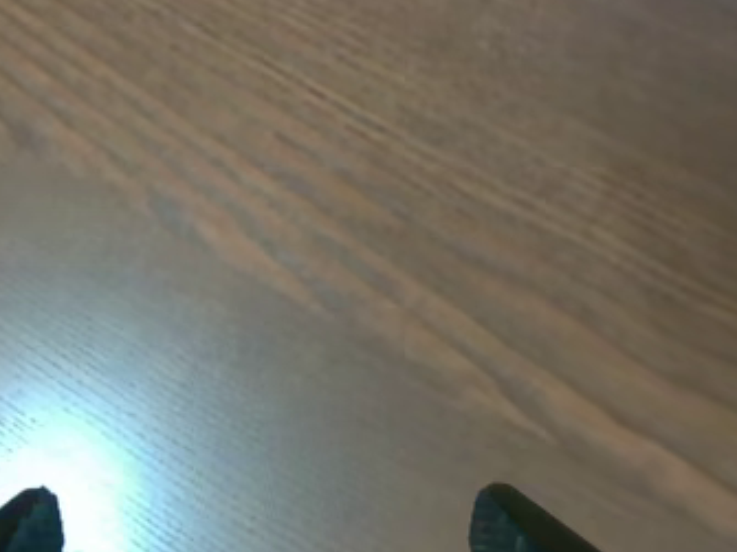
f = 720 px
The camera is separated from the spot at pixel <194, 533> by 30.9cm.
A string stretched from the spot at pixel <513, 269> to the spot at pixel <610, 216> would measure 4.6cm.
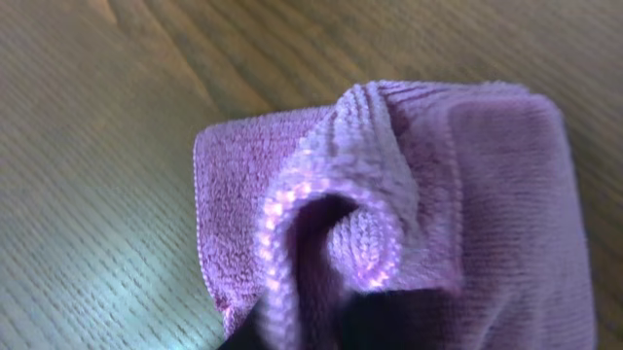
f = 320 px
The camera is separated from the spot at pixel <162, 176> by 15.5cm.
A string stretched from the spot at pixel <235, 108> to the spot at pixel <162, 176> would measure 4.9cm.
